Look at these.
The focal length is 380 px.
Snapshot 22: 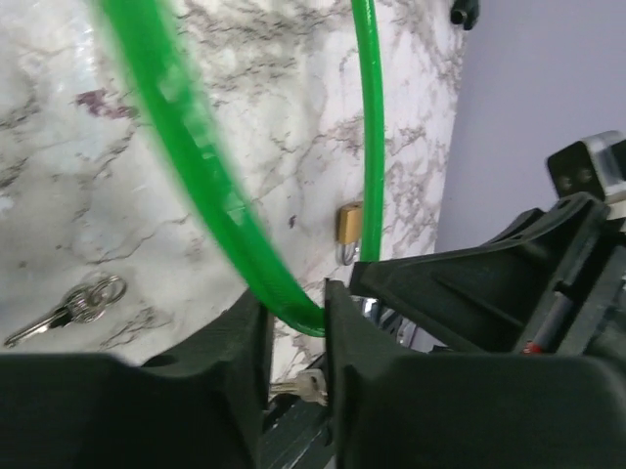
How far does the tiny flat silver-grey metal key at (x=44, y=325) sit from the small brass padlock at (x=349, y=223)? Approx. 0.233 metres
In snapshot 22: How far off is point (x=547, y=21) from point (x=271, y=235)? Approx. 0.568 metres
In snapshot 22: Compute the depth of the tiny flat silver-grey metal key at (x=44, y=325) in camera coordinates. Approx. 0.141 metres
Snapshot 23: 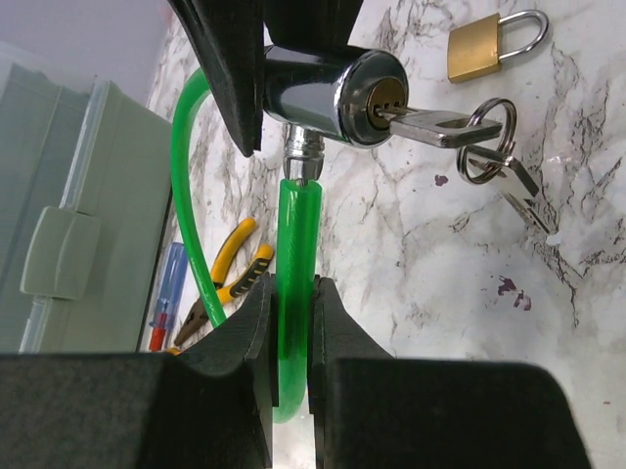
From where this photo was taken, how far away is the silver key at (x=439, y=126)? Approx. 0.074 metres
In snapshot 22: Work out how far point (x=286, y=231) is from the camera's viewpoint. Approx. 0.267 metres
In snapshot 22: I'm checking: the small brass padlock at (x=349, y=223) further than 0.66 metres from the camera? No
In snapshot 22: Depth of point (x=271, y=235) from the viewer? Approx. 0.253 metres
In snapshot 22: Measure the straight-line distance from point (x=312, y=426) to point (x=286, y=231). Approx. 0.219 metres
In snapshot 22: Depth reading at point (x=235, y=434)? Approx. 0.077 metres
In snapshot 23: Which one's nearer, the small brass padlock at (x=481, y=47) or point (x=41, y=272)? The small brass padlock at (x=481, y=47)
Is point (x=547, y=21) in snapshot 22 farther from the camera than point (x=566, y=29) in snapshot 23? Yes
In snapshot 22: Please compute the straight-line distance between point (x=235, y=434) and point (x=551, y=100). Approx. 0.664 metres
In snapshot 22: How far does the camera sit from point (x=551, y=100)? Approx. 0.570 metres
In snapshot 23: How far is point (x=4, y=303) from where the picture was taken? Approx. 0.370 metres
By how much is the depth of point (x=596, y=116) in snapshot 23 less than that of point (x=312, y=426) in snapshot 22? 0.179 metres
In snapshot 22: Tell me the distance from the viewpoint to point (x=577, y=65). Approx. 0.545 metres
